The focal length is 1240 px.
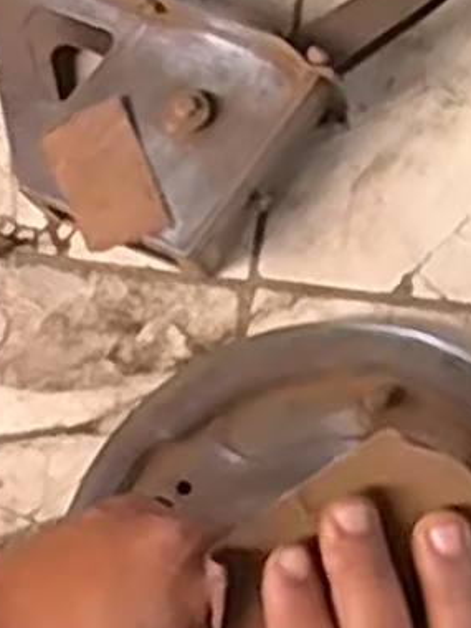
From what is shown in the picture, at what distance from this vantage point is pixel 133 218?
0.711m

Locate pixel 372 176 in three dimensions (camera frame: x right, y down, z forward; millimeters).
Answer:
(86, -87, 770)

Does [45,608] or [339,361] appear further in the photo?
[339,361]

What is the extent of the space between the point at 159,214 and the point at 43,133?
85mm

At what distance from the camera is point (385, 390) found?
692 millimetres

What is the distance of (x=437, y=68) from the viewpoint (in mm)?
791

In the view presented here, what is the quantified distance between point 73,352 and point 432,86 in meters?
0.282

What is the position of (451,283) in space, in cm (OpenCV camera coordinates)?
(13.1, -1.9, 74.3)

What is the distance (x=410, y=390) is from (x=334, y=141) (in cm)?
17.9

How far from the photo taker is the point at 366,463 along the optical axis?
0.372 m

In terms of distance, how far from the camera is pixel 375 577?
0.356 m

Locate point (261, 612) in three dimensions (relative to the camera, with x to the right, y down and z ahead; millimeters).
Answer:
(8, 85, 358)

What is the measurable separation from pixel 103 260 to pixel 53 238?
0.112 feet

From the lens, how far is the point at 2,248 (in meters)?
0.772

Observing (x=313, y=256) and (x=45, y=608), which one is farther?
(x=313, y=256)

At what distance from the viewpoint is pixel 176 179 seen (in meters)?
0.711

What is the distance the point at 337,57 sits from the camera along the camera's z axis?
0.727 metres

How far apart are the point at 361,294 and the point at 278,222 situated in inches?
2.70

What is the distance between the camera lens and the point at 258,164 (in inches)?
28.11

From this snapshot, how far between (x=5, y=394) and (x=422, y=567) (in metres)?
0.425
